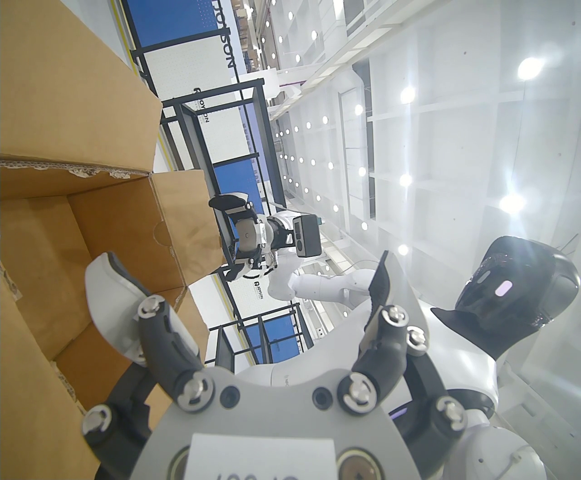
distance from camera to the box wall at (90, 136) (metres)	0.2
viewer distance to the surface at (465, 30) (metres)	3.3
distance from camera to the surface at (197, 153) (metres)	1.0
lens-to-surface at (476, 290) distance (metres)	0.5
depth of the surface at (479, 141) (metres)	3.7
range to the surface at (340, 18) (metres)	5.0
depth at the surface at (223, 63) (metres)	2.4
